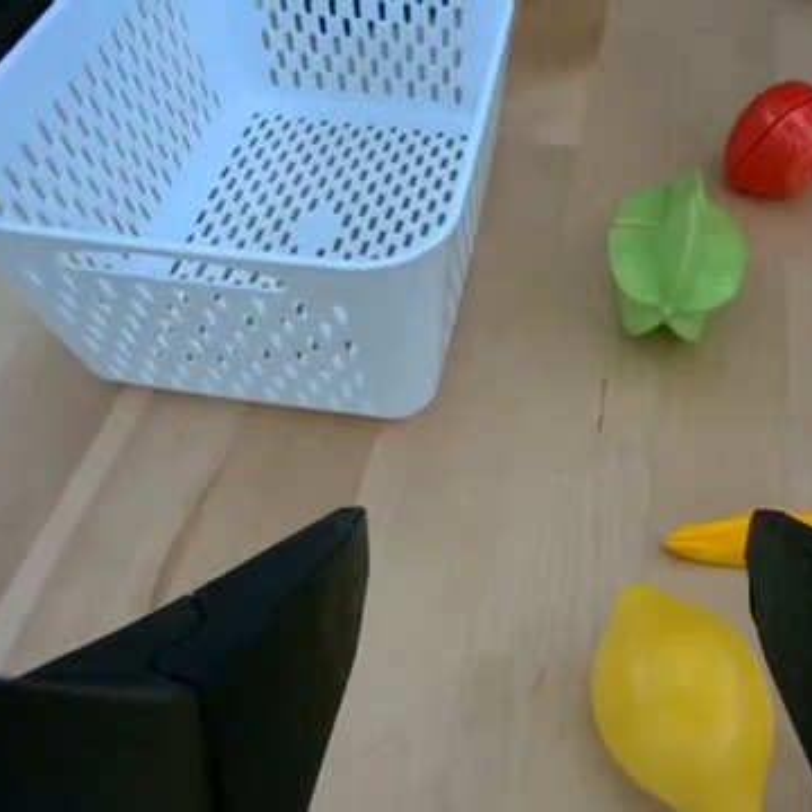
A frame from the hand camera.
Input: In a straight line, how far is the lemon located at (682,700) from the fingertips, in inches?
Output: 3.4 in.
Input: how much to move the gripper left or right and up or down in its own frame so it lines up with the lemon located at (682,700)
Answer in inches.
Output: Right: 1.4 in and down: 2.6 in.
